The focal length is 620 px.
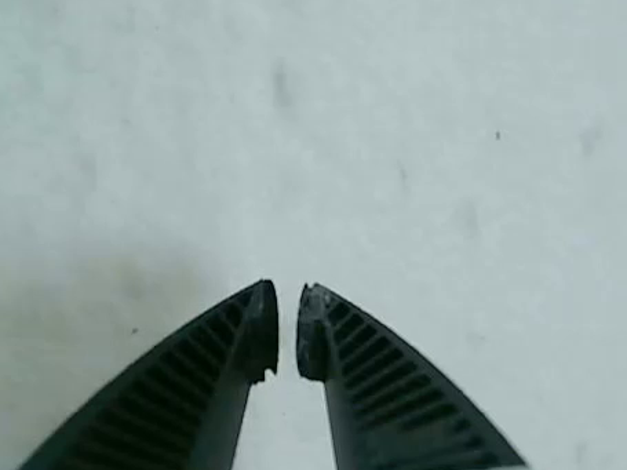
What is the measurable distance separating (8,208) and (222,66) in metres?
0.061

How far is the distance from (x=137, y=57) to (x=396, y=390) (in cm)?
10.0

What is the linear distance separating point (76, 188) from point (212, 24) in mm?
54

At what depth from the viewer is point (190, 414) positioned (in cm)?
9.4

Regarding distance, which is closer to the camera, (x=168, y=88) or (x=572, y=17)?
(x=168, y=88)

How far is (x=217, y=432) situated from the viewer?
97 millimetres

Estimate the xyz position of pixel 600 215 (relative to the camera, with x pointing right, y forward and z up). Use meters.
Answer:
(0.087, 0.192, 0.006)

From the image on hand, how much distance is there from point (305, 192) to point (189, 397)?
0.244 feet

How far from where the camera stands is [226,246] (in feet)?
0.495

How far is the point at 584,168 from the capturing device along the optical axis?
0.192 m

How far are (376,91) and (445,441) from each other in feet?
0.351

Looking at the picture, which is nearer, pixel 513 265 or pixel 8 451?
pixel 8 451

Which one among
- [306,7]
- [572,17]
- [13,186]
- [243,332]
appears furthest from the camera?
[572,17]

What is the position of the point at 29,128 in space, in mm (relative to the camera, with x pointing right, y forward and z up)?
(-63, 139, 24)

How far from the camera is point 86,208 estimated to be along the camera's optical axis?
0.462ft

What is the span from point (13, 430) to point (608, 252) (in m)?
0.167

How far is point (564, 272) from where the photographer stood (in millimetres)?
185

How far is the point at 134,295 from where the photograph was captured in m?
0.142

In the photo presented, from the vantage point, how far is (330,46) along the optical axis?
0.550ft

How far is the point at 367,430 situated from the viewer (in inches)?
3.56

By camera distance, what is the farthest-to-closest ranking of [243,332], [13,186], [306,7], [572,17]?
[572,17]
[306,7]
[13,186]
[243,332]

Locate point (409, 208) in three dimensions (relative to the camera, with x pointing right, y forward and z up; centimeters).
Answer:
(2.6, 17.0, 0.7)

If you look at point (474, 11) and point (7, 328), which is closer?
point (7, 328)
